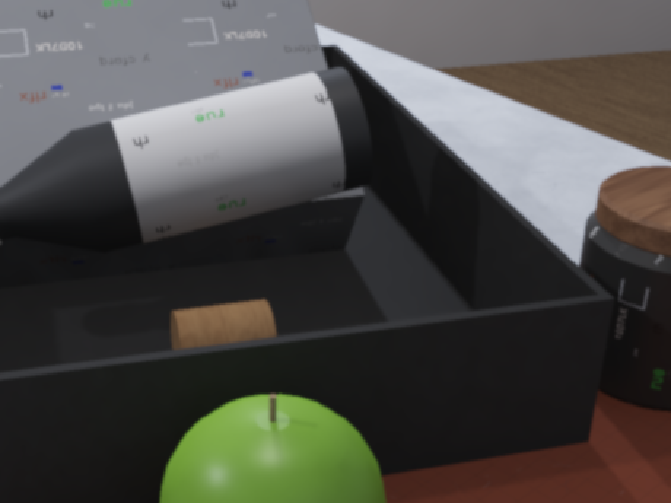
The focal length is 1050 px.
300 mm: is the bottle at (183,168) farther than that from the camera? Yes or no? yes
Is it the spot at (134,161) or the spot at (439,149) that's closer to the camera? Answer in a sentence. The spot at (134,161) sits closer.
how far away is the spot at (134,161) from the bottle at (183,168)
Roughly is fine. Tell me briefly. Approximately 23 mm.
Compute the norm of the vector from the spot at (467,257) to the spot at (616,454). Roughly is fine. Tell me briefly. Somewhere around 149 mm.
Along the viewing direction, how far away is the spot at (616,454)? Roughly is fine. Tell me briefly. Approximately 474 mm.
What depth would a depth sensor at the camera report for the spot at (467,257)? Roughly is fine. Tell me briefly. Roughly 581 mm from the viewpoint.
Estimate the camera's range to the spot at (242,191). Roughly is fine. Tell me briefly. Depth: 516 mm.
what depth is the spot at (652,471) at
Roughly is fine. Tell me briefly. 463 mm from the camera.
